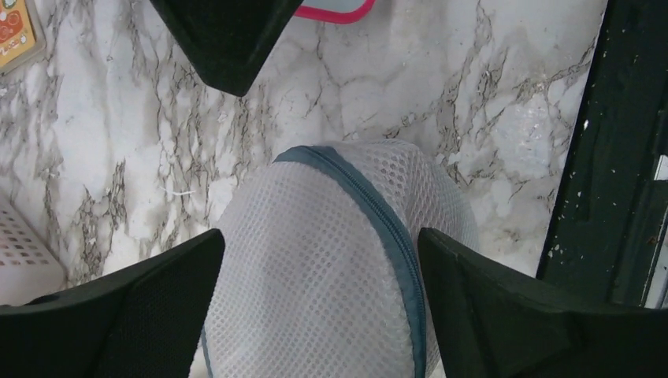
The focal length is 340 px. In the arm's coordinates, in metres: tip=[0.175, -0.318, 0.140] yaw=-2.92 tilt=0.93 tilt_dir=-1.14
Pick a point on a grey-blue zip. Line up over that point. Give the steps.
Grey-blue zip: at (321, 157)
Going straight down, the gripper lands at: (370, 220)
Offset right in the image ≈ -0.004 m
Offset up in the image ≈ 0.036 m
Image right, in the arm's axes = (cos(yaw), sin(yaw)) = (cos(-2.92), sin(-2.92)) = (-0.976, -0.220)
Image up, in the arm's axes = (-sin(yaw), cos(yaw)) = (0.220, -0.976)
Move = offset right · image right + offset up · image up = -0.004 · (-0.976, -0.220) + 0.036 · (0.220, -0.976) = (0.012, -0.034) m
New position = tip + move = (0.175, -0.318) + (0.012, -0.034) = (0.187, -0.352) m
Distance to move = √(0.012² + (-0.034)²) = 0.036 m
Lined up before moving (within 0.02 m)? 0.036 ≥ 0.02, so no
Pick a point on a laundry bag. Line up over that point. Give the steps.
Laundry bag: at (358, 209)
Going straight down, the gripper lands at: (370, 220)
Offset right in the image ≈ 0.015 m (as if seen from straight overhead; perspective puts the point's pixel left of the landing spot)
Offset up in the image ≈ 0.012 m
Image right, in the arm's axes = (cos(yaw), sin(yaw)) = (cos(-2.92), sin(-2.92)) = (-0.976, -0.220)
Image up, in the arm's axes = (-sin(yaw), cos(yaw)) = (0.220, -0.976)
Move = offset right · image right + offset up · image up = 0.015 · (-0.976, -0.220) + 0.012 · (0.220, -0.976) = (-0.012, -0.015) m
New position = tip + move = (0.175, -0.318) + (-0.012, -0.015) = (0.163, -0.333) m
Distance to move = √((-0.012)² + (-0.015)²) = 0.019 m
Lined up before moving (within 0.02 m)? 0.019 < 0.02, so yes
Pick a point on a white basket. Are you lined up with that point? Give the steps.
White basket: at (31, 271)
Going straight down, the gripper lands at: (370, 220)
Offset right in the image ≈ -0.310 m
Offset up in the image ≈ -0.048 m
Image right, in the arm's axes = (cos(yaw), sin(yaw)) = (cos(-2.92), sin(-2.92)) = (-0.976, -0.220)
Image up, in the arm's axes = (-sin(yaw), cos(yaw)) = (0.220, -0.976)
Move = offset right · image right + offset up · image up = -0.310 · (-0.976, -0.220) + (-0.048) · (0.220, -0.976) = (0.292, 0.115) m
New position = tip + move = (0.175, -0.318) + (0.292, 0.115) = (0.467, -0.203) m
Distance to move = √(0.292² + 0.115²) = 0.314 m
Lined up (within 0.02 m)? 0.314 ≥ 0.02, so no
